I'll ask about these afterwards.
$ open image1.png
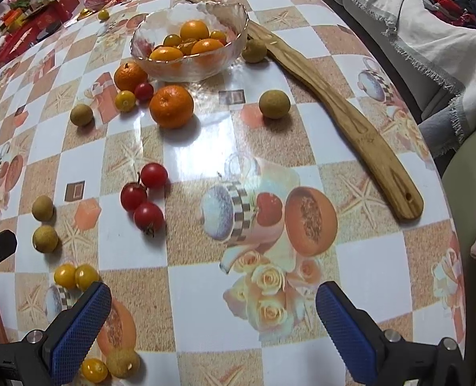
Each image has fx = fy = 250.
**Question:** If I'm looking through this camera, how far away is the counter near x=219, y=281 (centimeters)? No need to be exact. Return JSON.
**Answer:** {"value_cm": 16}

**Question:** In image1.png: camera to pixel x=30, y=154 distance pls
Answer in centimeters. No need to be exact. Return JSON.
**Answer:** {"value_cm": 22}

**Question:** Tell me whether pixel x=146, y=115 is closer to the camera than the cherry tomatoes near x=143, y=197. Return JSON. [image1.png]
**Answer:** {"value": false}

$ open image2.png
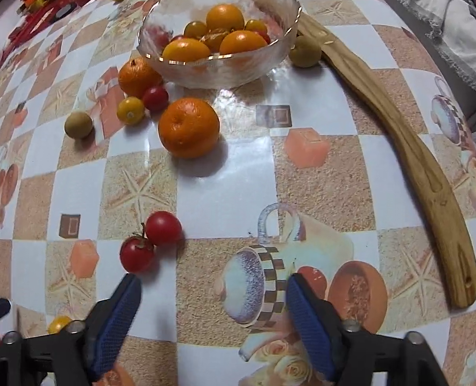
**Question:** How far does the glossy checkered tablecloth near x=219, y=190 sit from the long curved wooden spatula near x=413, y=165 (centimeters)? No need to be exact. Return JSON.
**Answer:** {"value_cm": 13}

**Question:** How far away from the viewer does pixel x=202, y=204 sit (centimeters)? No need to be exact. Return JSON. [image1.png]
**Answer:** {"value_cm": 18}

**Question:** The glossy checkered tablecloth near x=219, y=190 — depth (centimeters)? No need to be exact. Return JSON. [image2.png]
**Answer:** {"value_cm": 15}

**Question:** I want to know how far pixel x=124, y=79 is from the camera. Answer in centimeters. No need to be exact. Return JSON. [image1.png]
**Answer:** {"value_cm": 21}

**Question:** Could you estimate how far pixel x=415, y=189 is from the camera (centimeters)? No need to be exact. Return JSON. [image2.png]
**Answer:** {"value_cm": 13}

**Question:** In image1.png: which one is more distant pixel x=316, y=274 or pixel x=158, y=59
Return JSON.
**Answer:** {"value": "pixel x=158, y=59"}

